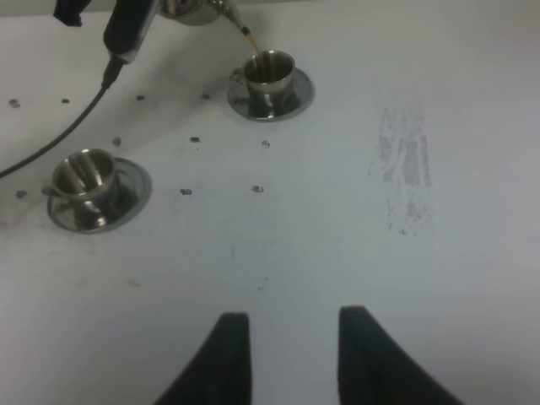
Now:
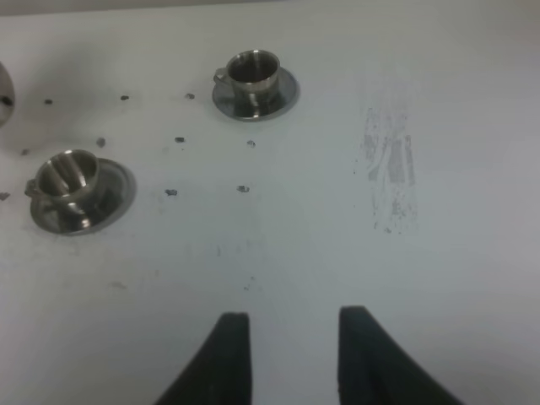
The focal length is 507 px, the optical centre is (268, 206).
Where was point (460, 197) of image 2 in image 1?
[476, 199]
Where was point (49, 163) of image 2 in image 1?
[66, 161]
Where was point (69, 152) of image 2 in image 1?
[86, 151]
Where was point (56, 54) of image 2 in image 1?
[73, 54]
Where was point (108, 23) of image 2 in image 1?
hidden
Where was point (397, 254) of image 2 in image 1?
[412, 256]
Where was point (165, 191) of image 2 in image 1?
[180, 190]
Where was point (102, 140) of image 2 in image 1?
[118, 140]
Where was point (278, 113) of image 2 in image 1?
[292, 113]
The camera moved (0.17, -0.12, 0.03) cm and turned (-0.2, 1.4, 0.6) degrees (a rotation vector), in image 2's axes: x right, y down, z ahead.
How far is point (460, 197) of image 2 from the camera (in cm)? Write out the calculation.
Match in image 1: (476, 199)
Lens distortion: small
Without the rotation = (476, 199) rotated by (0.2, -1.4, -0.6) degrees = (462, 195)
Parallax in x = 462 - 460 = 2 px, too small to triangulate
Estimated depth ≈ 45.7 cm
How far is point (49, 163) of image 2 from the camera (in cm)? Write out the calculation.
Match in image 1: (66, 161)
Lens distortion: small
Without the rotation = (66, 161) rotated by (0.2, -1.4, -0.6) degrees = (51, 161)
Parallax in x = 51 - 49 = 2 px, too small to triangulate
Estimated depth ≈ 47.5 cm
